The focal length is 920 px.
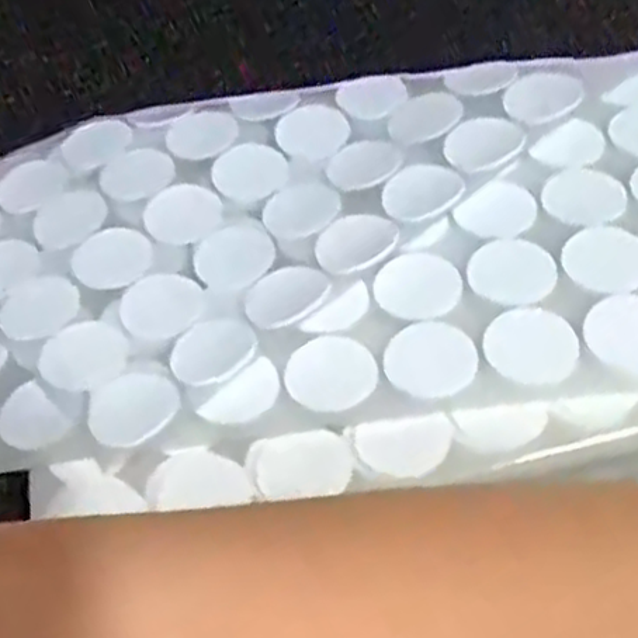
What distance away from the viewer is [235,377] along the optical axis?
0.281 metres

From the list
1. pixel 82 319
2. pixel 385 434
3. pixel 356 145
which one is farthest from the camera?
pixel 356 145

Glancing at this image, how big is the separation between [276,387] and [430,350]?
0.049 meters

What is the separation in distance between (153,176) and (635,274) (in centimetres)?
17.5

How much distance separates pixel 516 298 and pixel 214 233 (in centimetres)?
10.7

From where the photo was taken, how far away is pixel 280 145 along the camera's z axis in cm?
34.3

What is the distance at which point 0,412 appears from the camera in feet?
0.955

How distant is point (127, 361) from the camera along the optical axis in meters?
0.293

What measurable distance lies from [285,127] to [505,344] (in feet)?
0.422

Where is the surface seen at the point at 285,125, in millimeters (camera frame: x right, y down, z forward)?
(-12, -73, 353)

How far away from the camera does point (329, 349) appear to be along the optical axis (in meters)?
0.286

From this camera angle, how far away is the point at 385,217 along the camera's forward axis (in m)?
0.310

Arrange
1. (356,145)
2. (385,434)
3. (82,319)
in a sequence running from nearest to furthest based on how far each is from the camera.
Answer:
(385,434) → (82,319) → (356,145)

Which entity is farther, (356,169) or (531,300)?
(356,169)

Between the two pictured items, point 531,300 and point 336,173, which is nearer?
point 531,300

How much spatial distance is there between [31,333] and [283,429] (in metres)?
0.096

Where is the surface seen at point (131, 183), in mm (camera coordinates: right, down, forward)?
(-69, -50, 345)

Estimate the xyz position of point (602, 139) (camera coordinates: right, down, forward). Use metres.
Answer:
(0.099, -0.062, 0.324)

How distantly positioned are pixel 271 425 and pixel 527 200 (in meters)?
0.118

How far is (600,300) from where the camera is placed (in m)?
0.283

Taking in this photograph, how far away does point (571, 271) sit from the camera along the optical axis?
0.961 feet

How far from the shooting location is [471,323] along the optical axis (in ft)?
0.938
